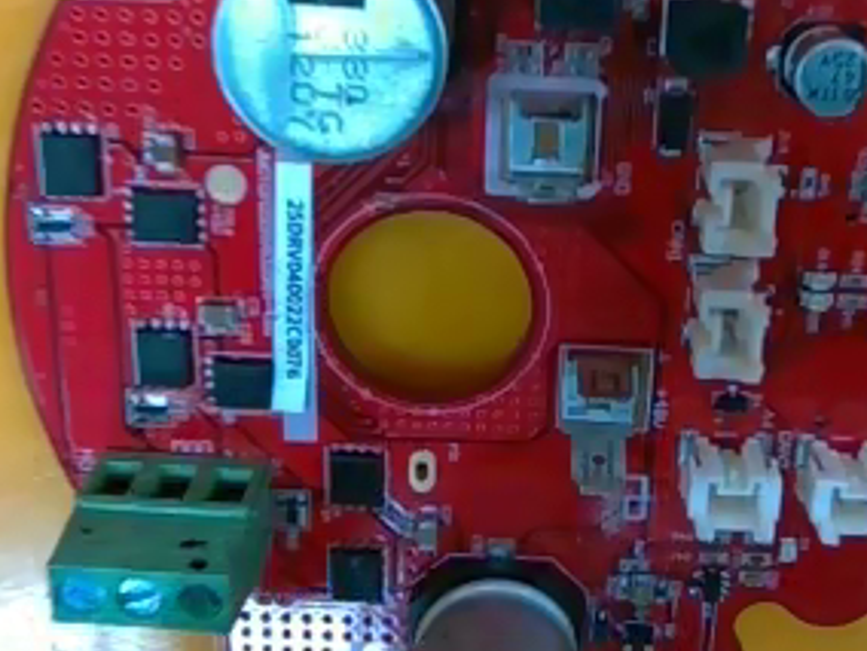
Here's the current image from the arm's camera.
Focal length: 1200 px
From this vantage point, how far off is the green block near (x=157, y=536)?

10.3 centimetres

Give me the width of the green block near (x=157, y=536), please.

1.8 centimetres

